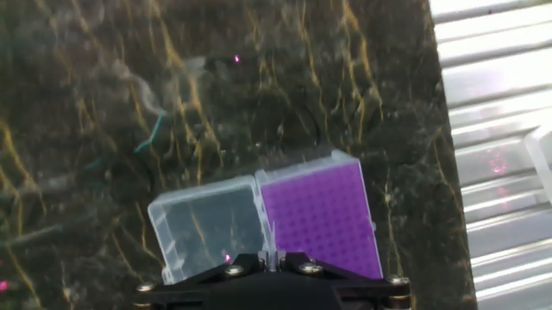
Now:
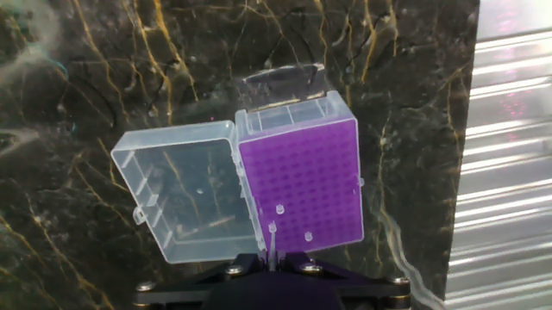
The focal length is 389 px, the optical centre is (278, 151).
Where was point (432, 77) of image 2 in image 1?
[418, 137]
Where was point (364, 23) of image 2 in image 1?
[353, 94]
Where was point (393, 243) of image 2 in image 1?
out of view
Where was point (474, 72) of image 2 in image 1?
[453, 132]
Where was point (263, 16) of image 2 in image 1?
[274, 92]
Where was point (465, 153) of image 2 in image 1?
[465, 210]
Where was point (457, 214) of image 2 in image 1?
[475, 279]
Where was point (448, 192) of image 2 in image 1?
[460, 252]
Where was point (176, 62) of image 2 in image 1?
[206, 130]
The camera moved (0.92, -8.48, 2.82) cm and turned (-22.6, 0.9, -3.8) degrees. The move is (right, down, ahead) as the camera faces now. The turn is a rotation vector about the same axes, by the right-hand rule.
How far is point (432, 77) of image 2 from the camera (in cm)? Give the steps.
In image 1: (418, 137)
Lens distortion: small
With the camera's turn undone = (418, 137) rotated by (22.6, -0.9, 3.8) degrees = (430, -16)
Parallax in y = -16 - 77 = -93 px
Pixels from centre = -16 - 151 = -167 px
Depth = (focal length * move down - pixels from centre * move ahead) / parallax = (389 * (-8.48) - (-167) * 2.82) / (-93) = (-3298.72 - (-470.94)) / (-93) = -2827.78 / (-93) = 30.4 cm
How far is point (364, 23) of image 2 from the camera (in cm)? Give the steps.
In image 1: (353, 94)
Lens distortion: small
With the camera's turn undone = (353, 94) rotated by (22.6, -0.9, 3.8) degrees = (367, -75)
Parallax in y = -75 - 23 = -98 px
Pixels from centre = -75 - 151 = -226 px
Depth = (focal length * move down - pixels from centre * move ahead) / parallax = (389 * (-8.48) - (-226) * 2.82) / (-98) = (-3298.72 - (-637.32)) / (-98) = -2661.4 / (-98) = 27.2 cm
